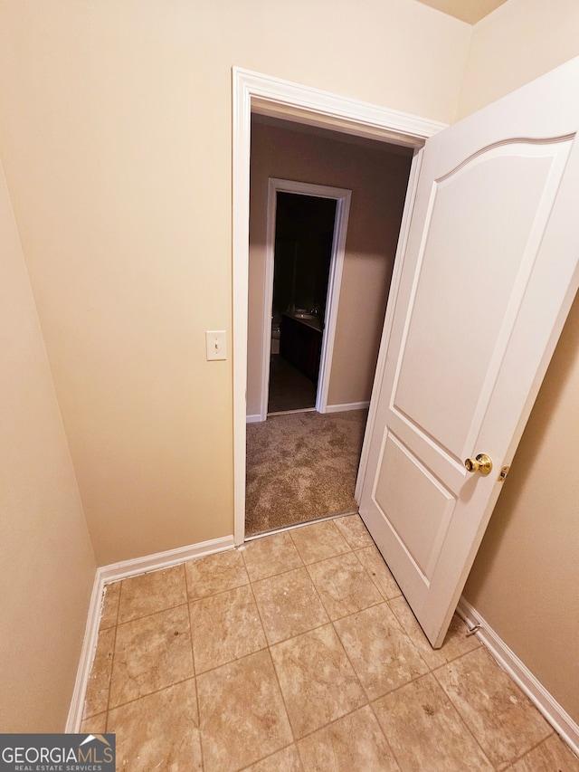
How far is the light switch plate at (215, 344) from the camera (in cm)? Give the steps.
Endpoints: (216, 330), (216, 361)
Actual size ≈ 13.3 cm
Size in the image = 361 - 330 = 31 px
Focal length ≈ 300 px
Depth = focal length · actual size / size in the image = 300 · 13.3 / 31 = 128.7 cm
